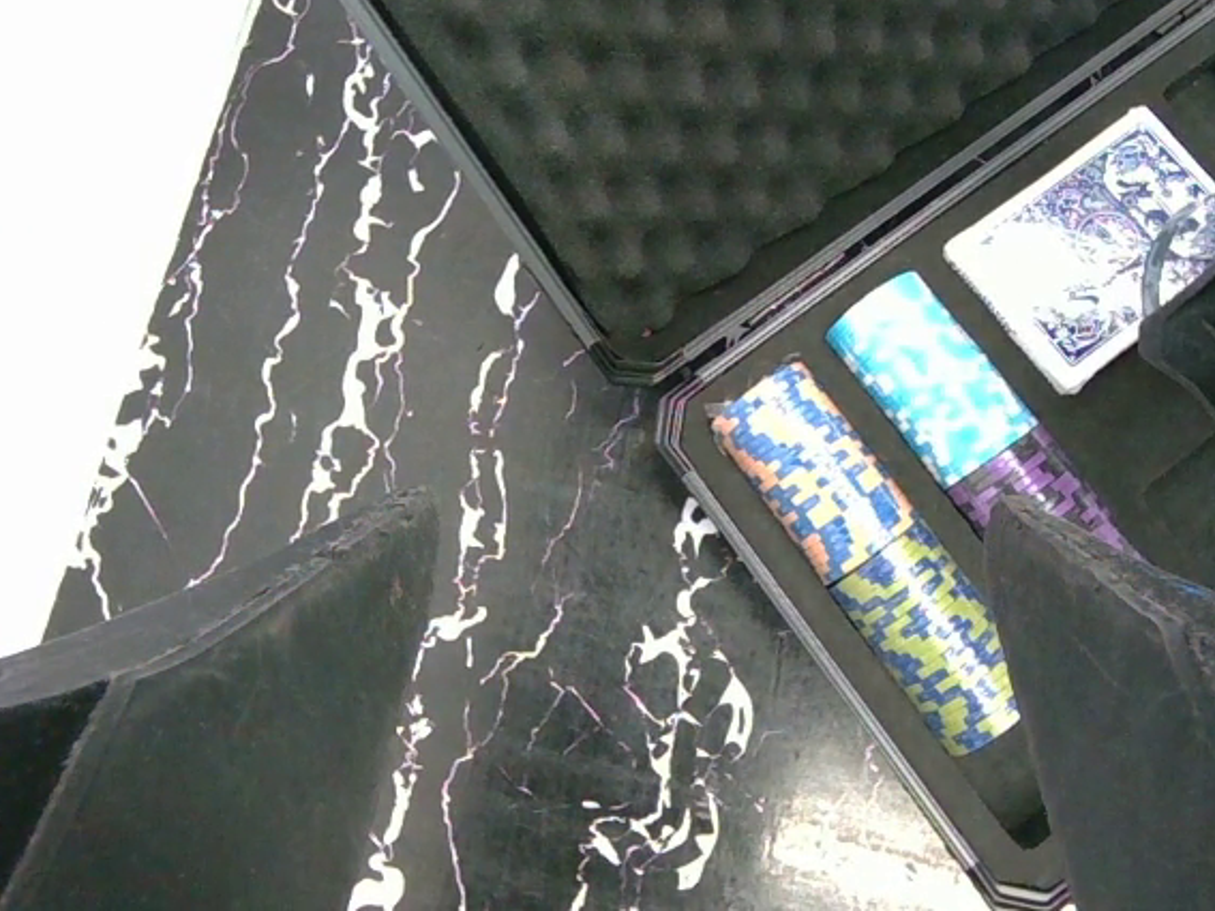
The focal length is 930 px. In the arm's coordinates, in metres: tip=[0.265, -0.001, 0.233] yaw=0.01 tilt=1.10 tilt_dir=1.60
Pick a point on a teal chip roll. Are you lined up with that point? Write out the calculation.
Teal chip roll: pixel (931, 380)
Going straight down, the gripper lands at: (729, 574)
Gap right in the picture ≈ 0.068 m
Gap up in the picture ≈ 0.060 m
Picture right, in the arm's axes = (cos(yaw), sin(yaw)) = (cos(0.01), sin(0.01)) = (1.000, 0.010)
Picture up, in the arm's axes = (-sin(yaw), cos(yaw)) = (-0.010, 1.000)
Move = gap right · picture right + gap up · picture up = 0.068 · (1.000, 0.010) + 0.060 · (-0.010, 1.000) = (0.067, 0.061) m
New position = tip + move = (0.265, -0.001) + (0.067, 0.061) = (0.332, 0.060) m
Distance to move = √(0.067² + 0.061²) = 0.091 m
Lined up (within 0.02 m)? 0.091 ≥ 0.02, so no
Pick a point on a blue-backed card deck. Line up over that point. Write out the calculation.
Blue-backed card deck: pixel (1051, 256)
Going straight down, the gripper lands at: (729, 574)
Gap right in the picture ≈ 0.111 m
Gap up in the picture ≈ 0.106 m
Picture right, in the arm's axes = (cos(yaw), sin(yaw)) = (cos(0.01), sin(0.01)) = (1.000, 0.010)
Picture up, in the arm's axes = (-sin(yaw), cos(yaw)) = (-0.010, 1.000)
Move = gap right · picture right + gap up · picture up = 0.111 · (1.000, 0.010) + 0.106 · (-0.010, 1.000) = (0.110, 0.107) m
New position = tip + move = (0.265, -0.001) + (0.110, 0.107) = (0.375, 0.106) m
Distance to move = √(0.110² + 0.107²) = 0.153 m
Lined up before the move (within 0.02 m)? 0.153 ≥ 0.02, so no
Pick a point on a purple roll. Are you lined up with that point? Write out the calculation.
Purple roll: pixel (1025, 472)
Going straight down, the gripper lands at: (729, 574)
Gap right in the picture ≈ 0.095 m
Gap up in the picture ≈ 0.029 m
Picture right, in the arm's axes = (cos(yaw), sin(yaw)) = (cos(0.01), sin(0.01)) = (1.000, 0.010)
Picture up, in the arm's axes = (-sin(yaw), cos(yaw)) = (-0.010, 1.000)
Move = gap right · picture right + gap up · picture up = 0.095 · (1.000, 0.010) + 0.029 · (-0.010, 1.000) = (0.095, 0.030) m
New position = tip + move = (0.265, -0.001) + (0.095, 0.030) = (0.360, 0.029) m
Distance to move = √(0.095² + 0.030²) = 0.100 m
Lined up (within 0.02 m)? 0.100 ≥ 0.02, so no
